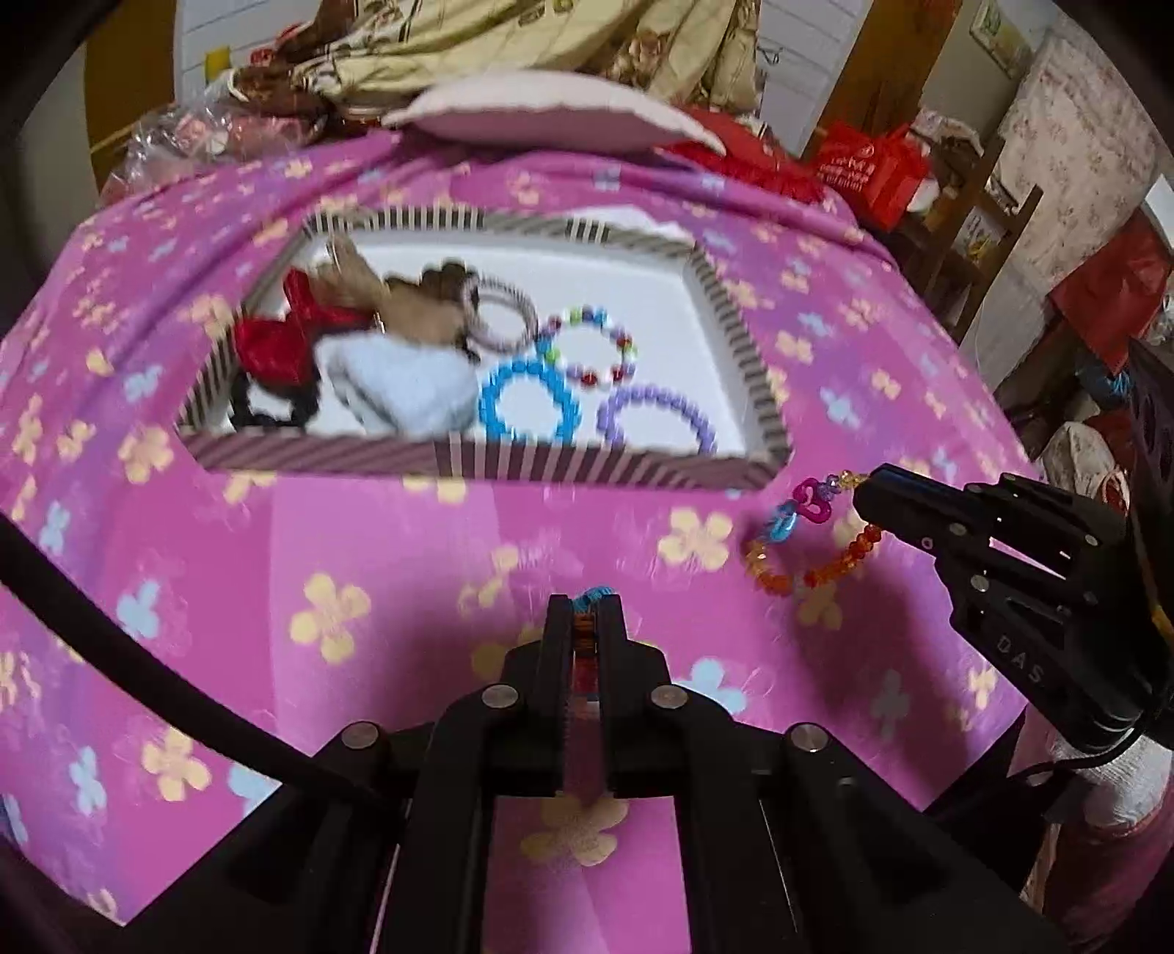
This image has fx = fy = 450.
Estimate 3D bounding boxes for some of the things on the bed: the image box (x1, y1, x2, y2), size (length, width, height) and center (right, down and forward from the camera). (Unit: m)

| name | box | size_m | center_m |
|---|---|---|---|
| striped rectangular box | [176, 207, 792, 489] | [0.359, 0.249, 0.031] | [-0.069, -0.106, 0.266] |

